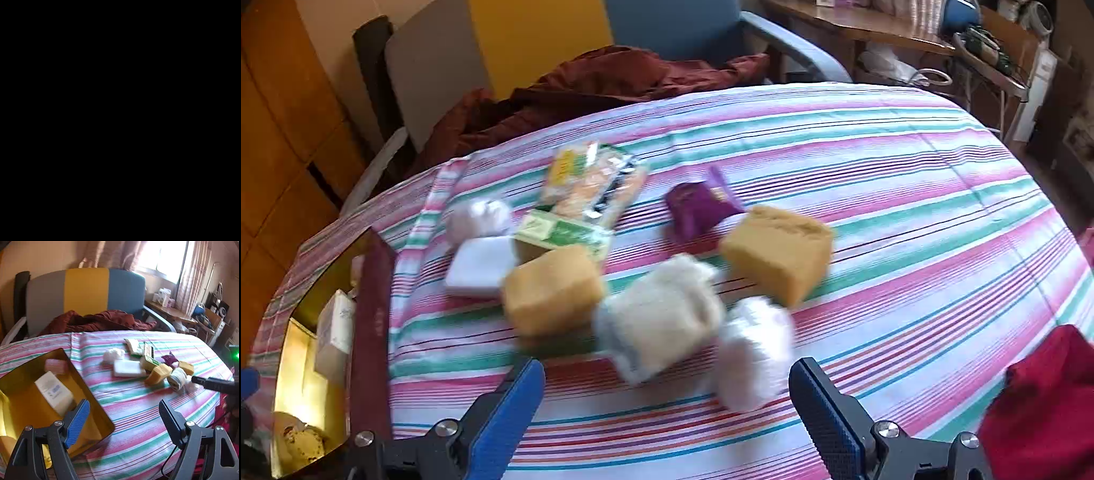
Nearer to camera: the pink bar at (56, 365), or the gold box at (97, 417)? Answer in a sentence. In this photo, of the pink bar at (56, 365) and the gold box at (97, 417), the one closer to the camera is the gold box.
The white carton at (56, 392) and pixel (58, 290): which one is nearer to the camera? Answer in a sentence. The white carton at (56, 392) and pixel (58, 290) differ in depth, and the closer of them is the white carton at (56, 392).
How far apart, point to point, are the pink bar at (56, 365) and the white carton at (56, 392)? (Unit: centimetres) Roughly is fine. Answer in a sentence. The 3D distance between the pink bar at (56, 365) and the white carton at (56, 392) comes to 10 cm.
